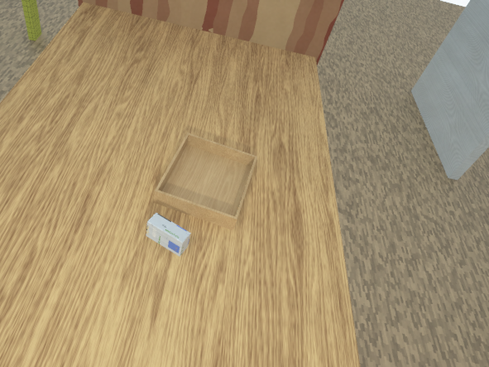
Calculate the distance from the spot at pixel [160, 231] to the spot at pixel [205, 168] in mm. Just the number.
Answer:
161
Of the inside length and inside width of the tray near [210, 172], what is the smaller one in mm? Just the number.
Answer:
113
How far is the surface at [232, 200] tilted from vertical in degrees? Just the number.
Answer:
90
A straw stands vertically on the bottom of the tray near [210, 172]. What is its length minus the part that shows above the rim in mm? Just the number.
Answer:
22
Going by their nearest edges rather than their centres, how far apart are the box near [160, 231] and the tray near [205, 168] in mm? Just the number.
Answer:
39
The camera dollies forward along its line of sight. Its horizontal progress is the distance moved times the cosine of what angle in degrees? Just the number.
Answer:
45
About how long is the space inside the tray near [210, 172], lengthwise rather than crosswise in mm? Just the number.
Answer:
131
